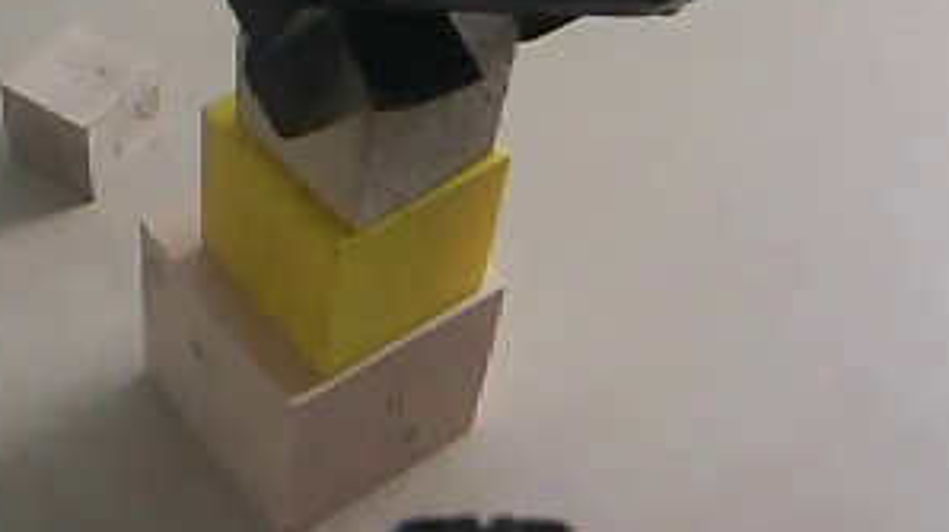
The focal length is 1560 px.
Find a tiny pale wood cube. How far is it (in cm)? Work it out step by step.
Location: (81, 100)
Edges: (13, 73), (141, 144)
Span in the image = sqrt((141 - 13)^2 + (144 - 73)^2) = 146 px
True span ≈ 5.1 cm
Distance from the camera = focal length * true span / span in the image = 1560 * 5.1 / 146 = 54.5 cm
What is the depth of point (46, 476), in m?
0.49
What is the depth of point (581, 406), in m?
0.54
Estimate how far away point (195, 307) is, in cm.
46.1
